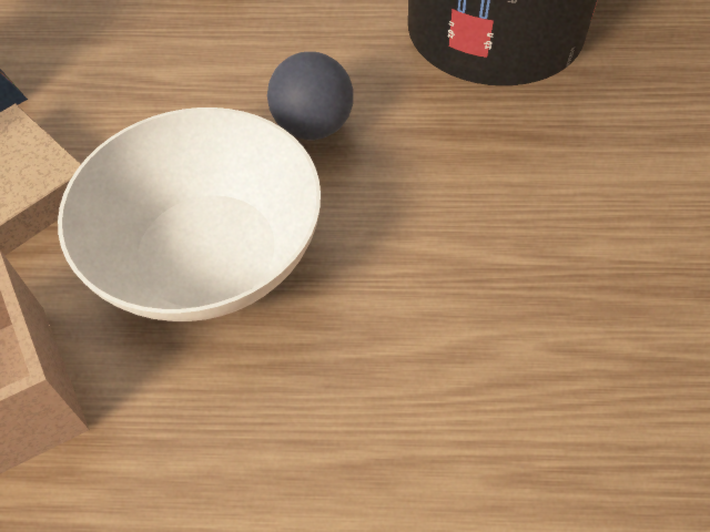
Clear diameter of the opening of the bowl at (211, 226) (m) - 0.091 m
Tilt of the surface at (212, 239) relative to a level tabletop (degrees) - 0°
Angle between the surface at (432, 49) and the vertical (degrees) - 1°
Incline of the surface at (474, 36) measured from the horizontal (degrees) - 89°
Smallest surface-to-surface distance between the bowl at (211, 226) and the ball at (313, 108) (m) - 0.016 m
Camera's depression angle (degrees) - 56°
